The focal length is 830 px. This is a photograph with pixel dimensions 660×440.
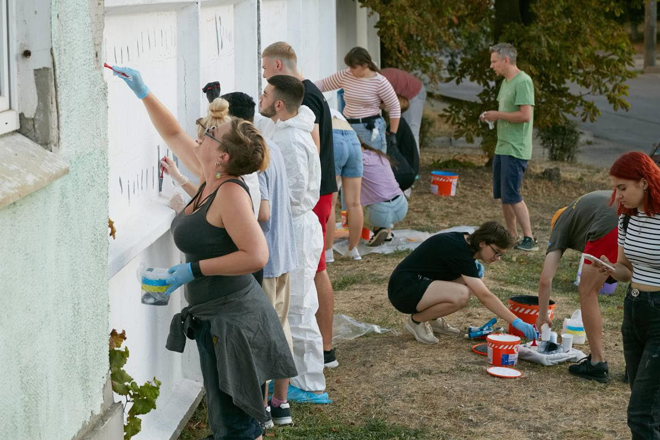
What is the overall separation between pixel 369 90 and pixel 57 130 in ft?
20.3

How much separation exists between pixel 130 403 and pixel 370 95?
5424mm

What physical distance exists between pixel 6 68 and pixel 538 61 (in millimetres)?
10138

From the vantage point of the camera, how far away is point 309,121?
455 cm

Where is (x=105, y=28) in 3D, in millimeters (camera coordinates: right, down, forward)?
(-919, -787, 3404)

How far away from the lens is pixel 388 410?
188 inches

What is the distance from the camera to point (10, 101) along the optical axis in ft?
8.25

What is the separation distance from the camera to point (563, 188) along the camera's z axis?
11.8 m

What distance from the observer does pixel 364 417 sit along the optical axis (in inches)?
184

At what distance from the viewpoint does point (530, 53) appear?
11.4 meters

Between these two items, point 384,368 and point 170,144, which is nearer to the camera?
point 170,144

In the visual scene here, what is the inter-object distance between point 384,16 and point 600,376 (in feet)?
23.8

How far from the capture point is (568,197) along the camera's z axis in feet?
37.1

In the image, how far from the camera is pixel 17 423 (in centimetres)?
232

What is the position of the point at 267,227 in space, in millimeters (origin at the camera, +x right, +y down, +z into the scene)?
(-309, 36, 4133)

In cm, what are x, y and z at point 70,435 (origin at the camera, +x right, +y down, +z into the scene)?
(-84, 70, 270)

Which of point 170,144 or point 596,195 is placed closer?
point 170,144

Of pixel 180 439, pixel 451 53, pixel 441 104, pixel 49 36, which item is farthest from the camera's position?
pixel 441 104

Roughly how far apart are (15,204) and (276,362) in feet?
4.87

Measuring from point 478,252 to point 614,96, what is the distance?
307 inches

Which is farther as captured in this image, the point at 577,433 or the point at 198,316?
the point at 577,433

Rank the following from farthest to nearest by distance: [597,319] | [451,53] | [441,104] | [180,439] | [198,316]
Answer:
[441,104], [451,53], [597,319], [180,439], [198,316]

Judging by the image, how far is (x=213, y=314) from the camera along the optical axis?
333 cm
